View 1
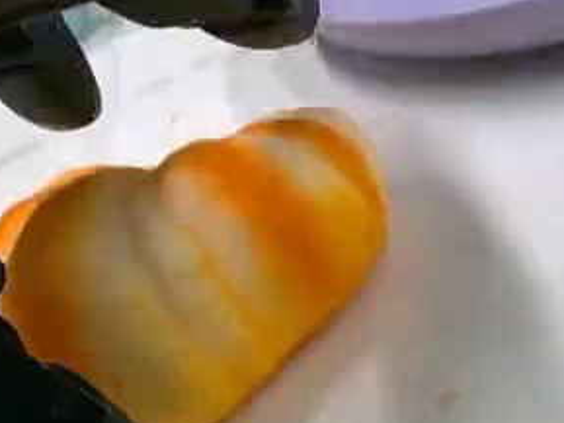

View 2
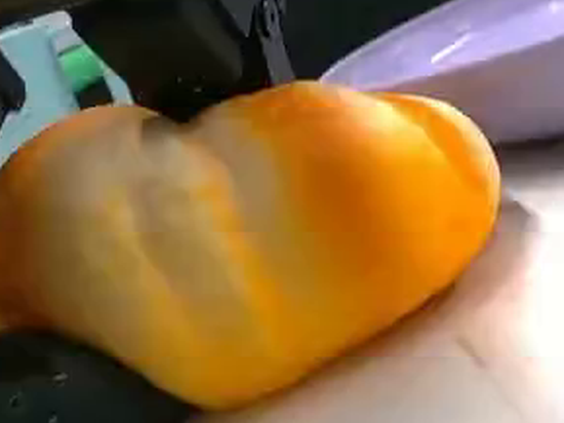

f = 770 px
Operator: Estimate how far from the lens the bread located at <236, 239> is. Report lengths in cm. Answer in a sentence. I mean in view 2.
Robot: Measured from the camera, the bread located at <236, 239> is 11.1 cm away.
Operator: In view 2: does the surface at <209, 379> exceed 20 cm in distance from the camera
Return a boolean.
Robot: false
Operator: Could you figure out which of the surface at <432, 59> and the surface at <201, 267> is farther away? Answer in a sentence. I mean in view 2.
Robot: When the surface at <432, 59> and the surface at <201, 267> are compared by camera distance, the farther is the surface at <432, 59>.
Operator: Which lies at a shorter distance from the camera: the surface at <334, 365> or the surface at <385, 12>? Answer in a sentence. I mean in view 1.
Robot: For the surface at <334, 365> versus the surface at <385, 12>, closer to the camera is the surface at <334, 365>.
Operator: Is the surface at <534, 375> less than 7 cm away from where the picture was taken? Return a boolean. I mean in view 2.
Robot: false
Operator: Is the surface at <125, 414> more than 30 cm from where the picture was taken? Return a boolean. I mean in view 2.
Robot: false
